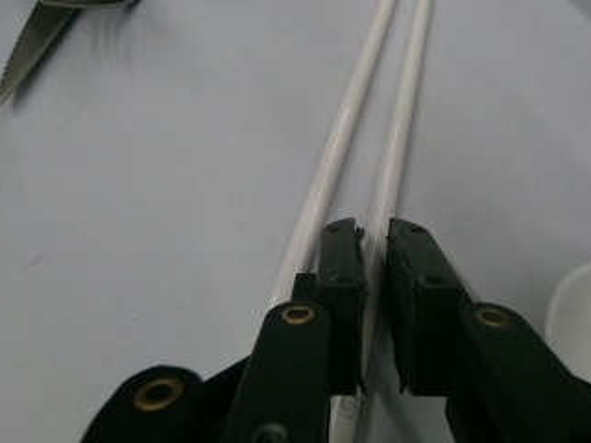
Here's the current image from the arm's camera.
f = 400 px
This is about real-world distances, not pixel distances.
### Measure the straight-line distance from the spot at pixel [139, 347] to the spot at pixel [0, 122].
about 10.1 centimeters

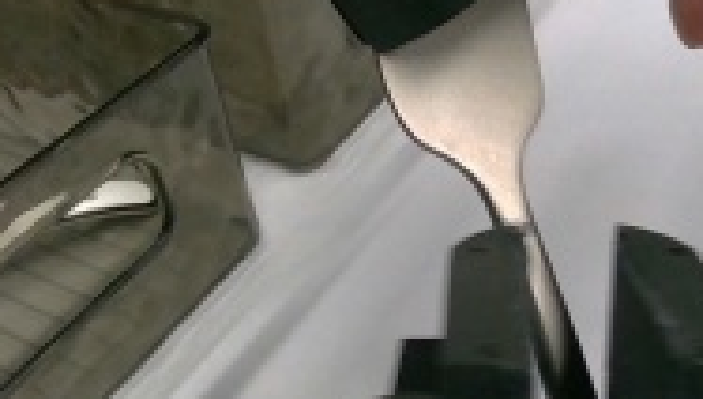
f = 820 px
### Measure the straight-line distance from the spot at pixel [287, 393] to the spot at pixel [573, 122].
about 14.8 centimeters

